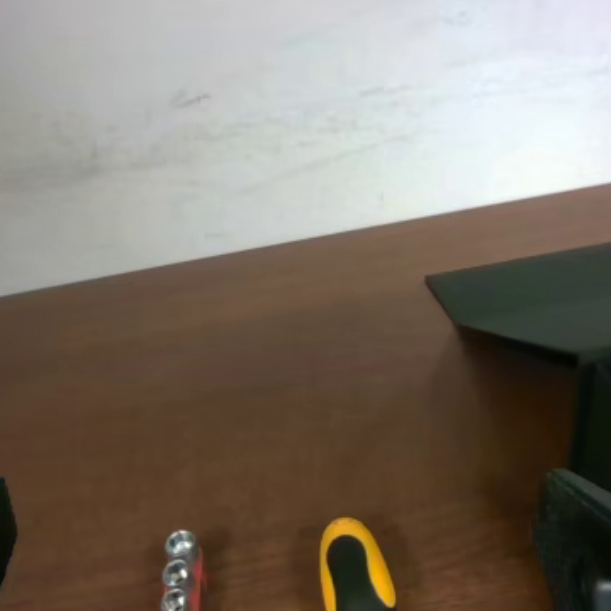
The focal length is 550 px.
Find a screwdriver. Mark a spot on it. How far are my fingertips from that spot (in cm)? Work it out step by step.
Where the fingertips would meet: pixel (271, 502), depth: about 9.5 cm
Screwdriver: pixel (355, 579), depth: about 23.1 cm
Forward = object depth - fingertip depth = 23.1 - 9.5 = 13.6 cm
Right of the fingertips: about 3.4 cm
Down from the fingertips: about 8.1 cm
Straight-line distance = sqrt(forward^2 + right^2 + down^2) = sqrt(13.6^2 + 3.4^2 + 8.1^2) = 16.2 cm
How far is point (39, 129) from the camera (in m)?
0.553
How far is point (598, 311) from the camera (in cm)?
40.2
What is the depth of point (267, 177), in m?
0.596
